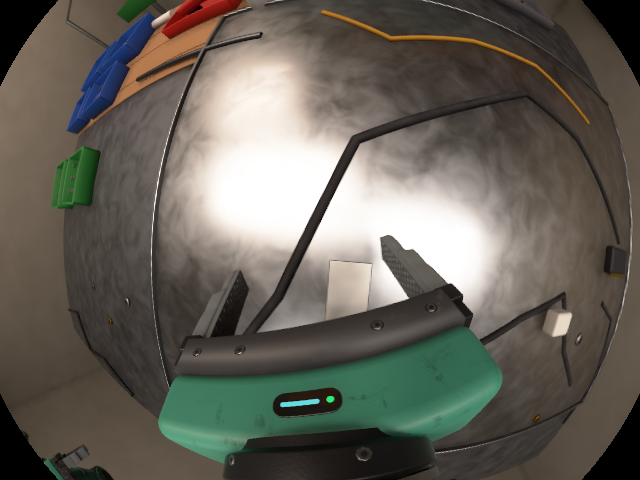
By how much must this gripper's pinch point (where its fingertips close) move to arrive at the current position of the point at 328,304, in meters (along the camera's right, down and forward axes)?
(0.018, 0.064, 0.103)

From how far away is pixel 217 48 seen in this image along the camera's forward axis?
0.302 m

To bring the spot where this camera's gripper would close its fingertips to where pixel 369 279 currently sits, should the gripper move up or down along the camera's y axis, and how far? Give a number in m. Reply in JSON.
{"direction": "down", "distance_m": 0.030}

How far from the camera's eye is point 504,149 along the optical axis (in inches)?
8.51

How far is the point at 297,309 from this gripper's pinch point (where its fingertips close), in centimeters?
13.8

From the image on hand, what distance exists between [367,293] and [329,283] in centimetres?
5.0

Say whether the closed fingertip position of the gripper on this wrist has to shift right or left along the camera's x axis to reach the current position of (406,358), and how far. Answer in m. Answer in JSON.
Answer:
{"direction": "right", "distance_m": 0.031}

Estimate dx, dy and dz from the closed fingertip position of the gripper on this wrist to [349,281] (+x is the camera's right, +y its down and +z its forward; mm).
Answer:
(43, 32, 97)

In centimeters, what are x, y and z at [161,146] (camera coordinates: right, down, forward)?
(-34.9, -20.6, 34.9)

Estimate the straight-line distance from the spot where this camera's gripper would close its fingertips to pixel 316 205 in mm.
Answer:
119

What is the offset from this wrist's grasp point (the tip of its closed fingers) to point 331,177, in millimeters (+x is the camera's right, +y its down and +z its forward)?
(21, -97, 95)

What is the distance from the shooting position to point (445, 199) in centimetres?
23.9

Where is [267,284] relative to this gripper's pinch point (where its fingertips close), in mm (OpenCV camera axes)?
(-65, 42, 120)

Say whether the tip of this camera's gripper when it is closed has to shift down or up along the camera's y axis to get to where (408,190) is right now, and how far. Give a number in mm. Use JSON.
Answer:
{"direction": "up", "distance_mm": 81}

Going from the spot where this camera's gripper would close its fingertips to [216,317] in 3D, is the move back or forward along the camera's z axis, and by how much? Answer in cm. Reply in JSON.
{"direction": "back", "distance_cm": 5.5}

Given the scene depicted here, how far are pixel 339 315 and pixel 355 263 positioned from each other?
0.234 feet

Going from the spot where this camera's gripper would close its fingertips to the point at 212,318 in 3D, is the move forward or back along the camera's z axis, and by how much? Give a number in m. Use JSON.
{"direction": "back", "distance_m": 0.056}

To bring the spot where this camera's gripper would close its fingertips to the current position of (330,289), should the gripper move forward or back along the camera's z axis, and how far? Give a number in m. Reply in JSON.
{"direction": "forward", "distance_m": 0.102}

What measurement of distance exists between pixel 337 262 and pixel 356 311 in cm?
6.8

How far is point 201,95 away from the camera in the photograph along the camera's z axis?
30.5 centimetres
